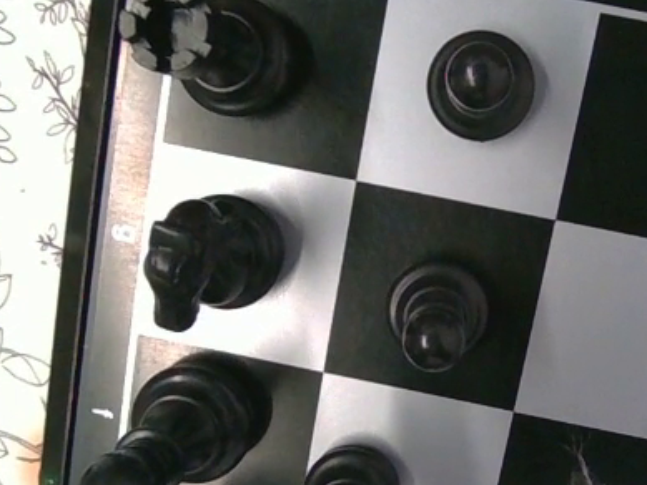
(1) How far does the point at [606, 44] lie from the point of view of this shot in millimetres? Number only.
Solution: 102
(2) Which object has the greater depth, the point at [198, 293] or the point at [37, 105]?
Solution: point at [37, 105]
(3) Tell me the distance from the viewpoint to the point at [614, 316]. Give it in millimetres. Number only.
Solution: 106
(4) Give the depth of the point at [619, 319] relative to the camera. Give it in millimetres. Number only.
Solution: 106
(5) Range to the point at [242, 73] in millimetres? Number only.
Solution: 106
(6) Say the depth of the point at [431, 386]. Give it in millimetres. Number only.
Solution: 114
